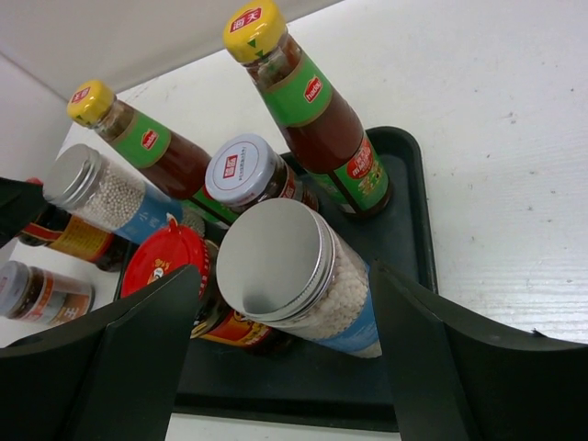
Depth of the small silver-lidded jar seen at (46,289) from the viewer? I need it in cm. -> approximately 40.6 cm
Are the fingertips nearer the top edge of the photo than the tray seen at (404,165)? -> no
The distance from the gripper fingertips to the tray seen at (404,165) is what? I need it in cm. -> approximately 21.0 cm
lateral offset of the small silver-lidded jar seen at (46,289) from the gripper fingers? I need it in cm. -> 27.7 cm left
